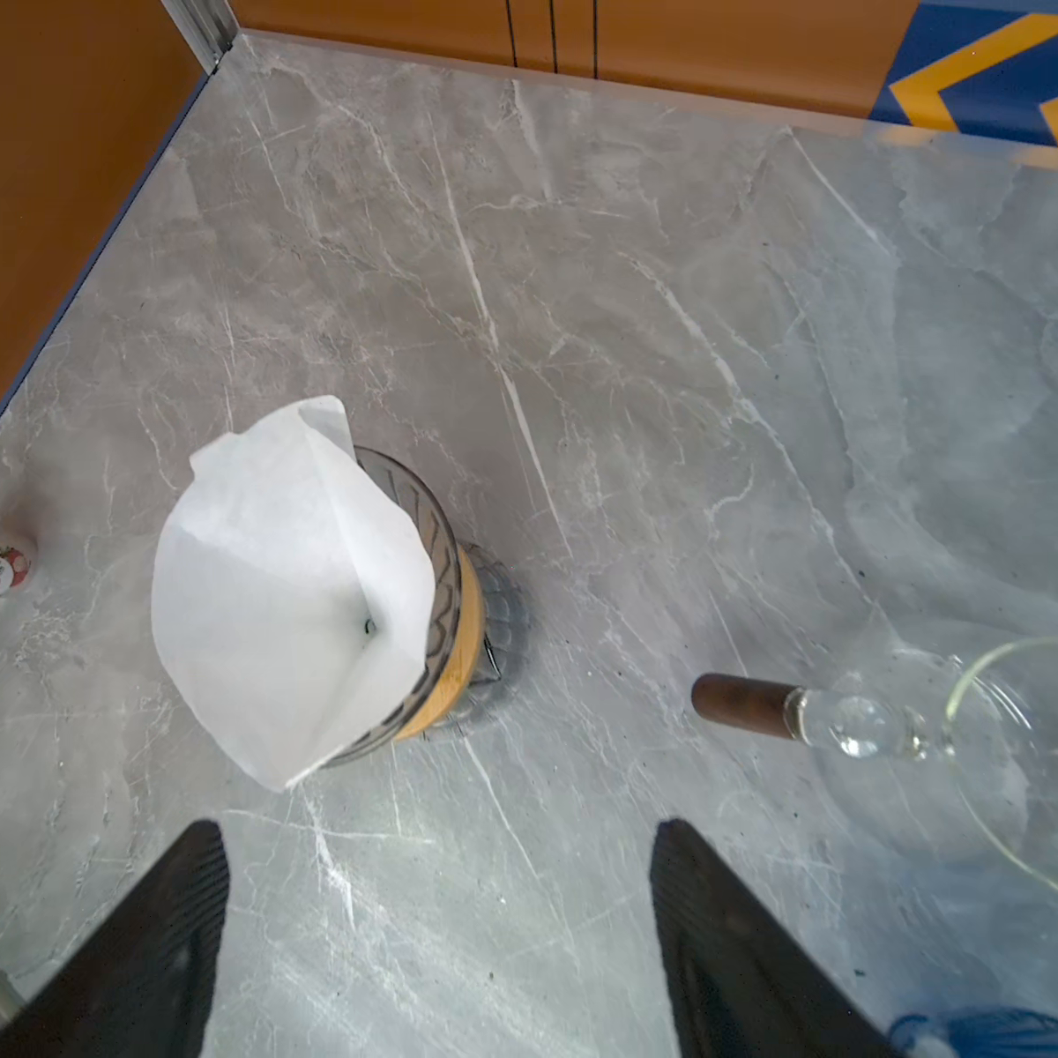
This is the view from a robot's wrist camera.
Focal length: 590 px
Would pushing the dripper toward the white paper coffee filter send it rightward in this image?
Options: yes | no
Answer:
no
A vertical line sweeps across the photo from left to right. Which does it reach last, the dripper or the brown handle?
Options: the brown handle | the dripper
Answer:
the brown handle
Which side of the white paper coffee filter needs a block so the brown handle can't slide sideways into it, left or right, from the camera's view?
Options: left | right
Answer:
right
